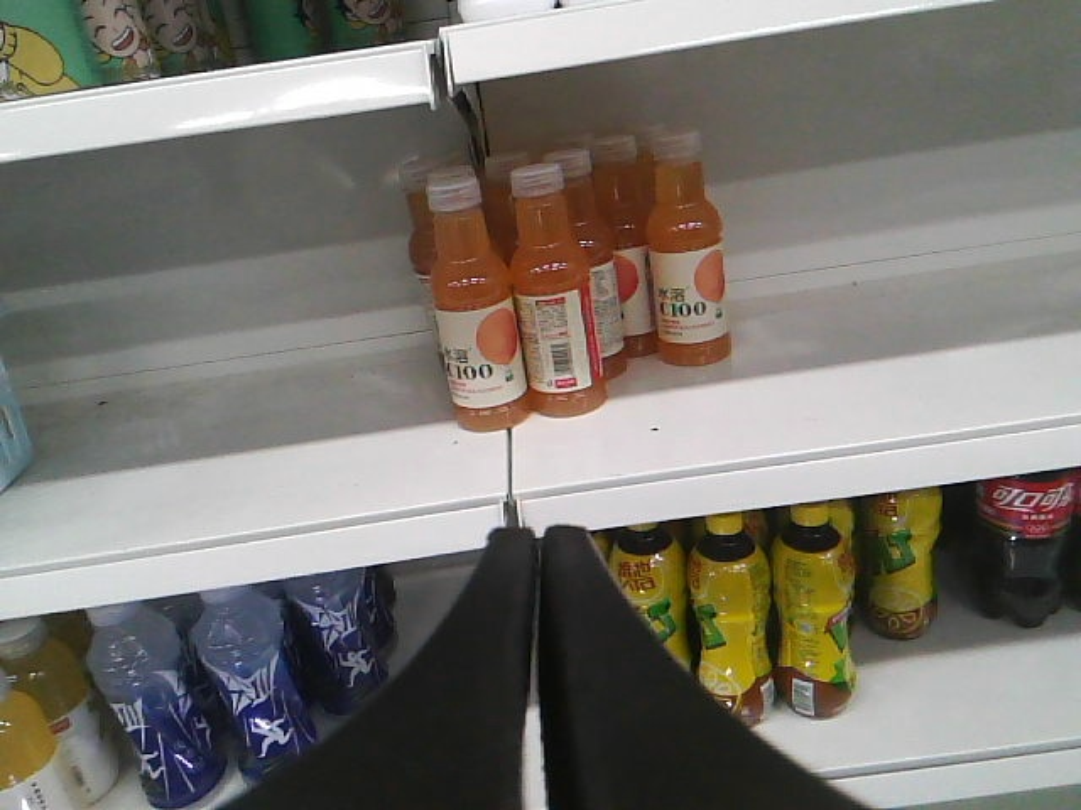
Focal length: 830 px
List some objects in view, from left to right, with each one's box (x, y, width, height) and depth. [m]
white shelf: [0, 40, 436, 122], 0.459 m
yellow bottle: [0, 618, 118, 185], 0.705 m
white shelf: [0, 332, 507, 286], 0.671 m
blue bottle: [86, 602, 140, 206], 0.686 m
blue bottle: [193, 586, 123, 197], 0.691 m
blue bottle: [284, 570, 103, 144], 0.791 m
orange juice bottle: [427, 167, 102, 265], 0.631 m
white shelf: [441, 0, 545, 86], 0.453 m
orange juice bottle: [481, 152, 48, 113], 0.657 m
orange juice bottle: [510, 164, 96, 253], 0.636 m
white shelf: [513, 236, 568, 292], 0.663 m
orange juice bottle: [544, 148, 83, 232], 0.680 m
orange juice bottle: [593, 135, 64, 223], 0.718 m
yellow bottle: [610, 523, 81, 145], 0.701 m
orange juice bottle: [647, 130, 84, 236], 0.695 m
yellow bottle: [687, 513, 87, 211], 0.679 m
white shelf: [757, 587, 324, 221], 0.717 m
dark cola bottle: [970, 471, 103, 157], 0.756 m

